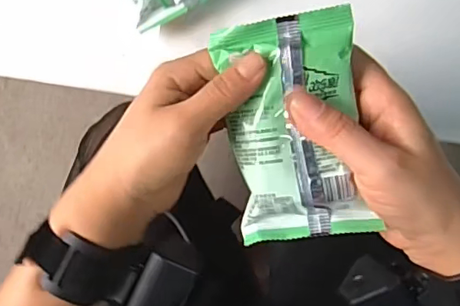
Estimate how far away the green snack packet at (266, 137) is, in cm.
29.5
